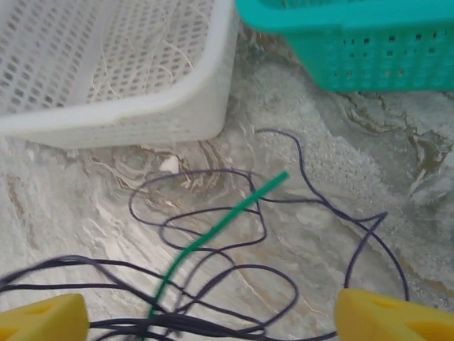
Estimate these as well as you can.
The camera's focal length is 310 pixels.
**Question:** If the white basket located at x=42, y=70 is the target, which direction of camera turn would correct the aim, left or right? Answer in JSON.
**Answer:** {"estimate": "left"}

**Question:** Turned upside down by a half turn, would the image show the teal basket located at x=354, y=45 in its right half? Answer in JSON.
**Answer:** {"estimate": "no"}

